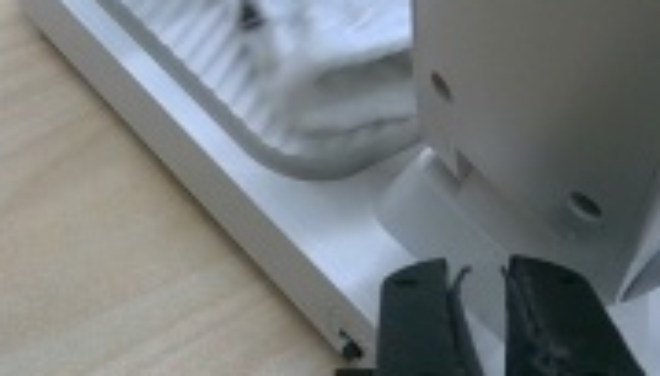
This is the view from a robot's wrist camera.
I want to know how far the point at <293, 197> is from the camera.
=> The point at <293, 197> sits about 0.132 meters away.
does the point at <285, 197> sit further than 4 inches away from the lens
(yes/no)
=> yes
